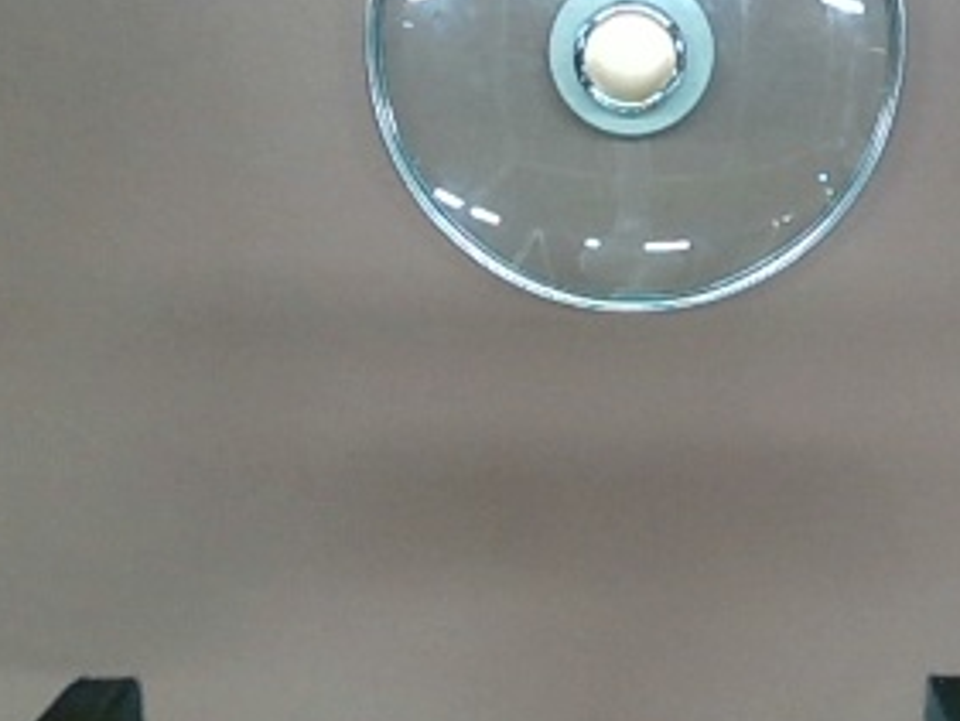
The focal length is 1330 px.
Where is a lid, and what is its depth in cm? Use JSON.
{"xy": [637, 46], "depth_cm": 53.6}
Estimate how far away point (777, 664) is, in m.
0.644
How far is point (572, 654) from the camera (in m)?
0.644
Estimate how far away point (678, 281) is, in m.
0.614
